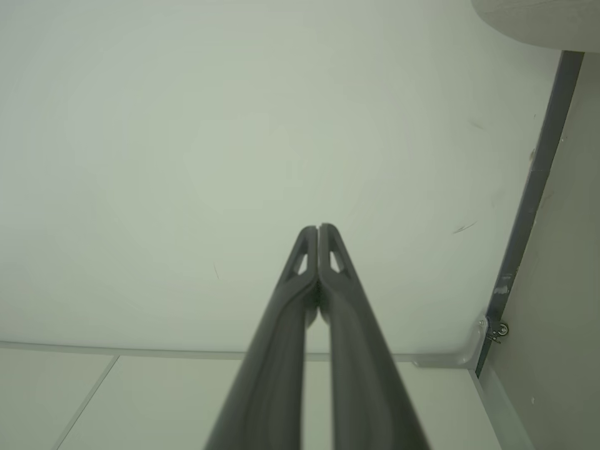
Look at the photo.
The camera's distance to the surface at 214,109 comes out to 28.0 inches.
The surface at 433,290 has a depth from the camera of 36.1 inches.
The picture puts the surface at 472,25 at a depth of 24.3 inches.
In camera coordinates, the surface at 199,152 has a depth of 30.0 inches.
